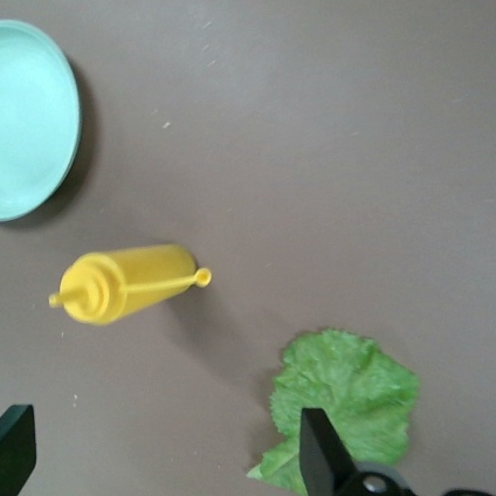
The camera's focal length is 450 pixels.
Q1. After turning this image a quarter turn counterclockwise, is the yellow squeeze bottle at (107, 286) below or above the crinkled green lettuce leaf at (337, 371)?
A1. Below

Q2. To separate the yellow squeeze bottle at (107, 286) from the crinkled green lettuce leaf by inserting the gripper between them, on which side of the crinkled green lettuce leaf does it enter in the image, left or right?
A2. Left

